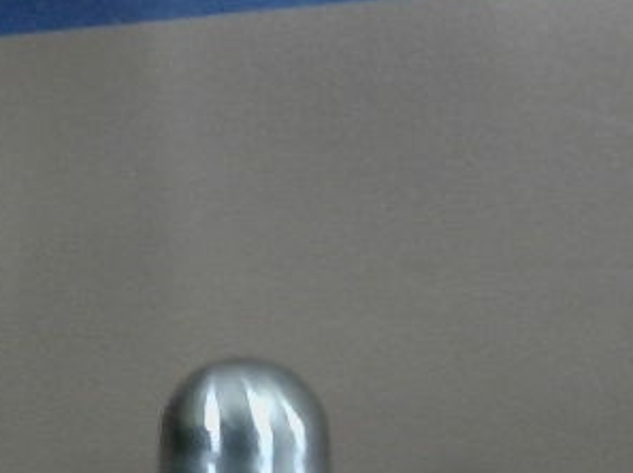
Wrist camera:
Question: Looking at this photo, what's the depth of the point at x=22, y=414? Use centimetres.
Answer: 19.4

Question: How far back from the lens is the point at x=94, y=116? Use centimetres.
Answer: 19.6

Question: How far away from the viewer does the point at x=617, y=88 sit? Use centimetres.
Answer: 18.7

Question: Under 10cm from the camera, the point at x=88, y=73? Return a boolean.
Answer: False

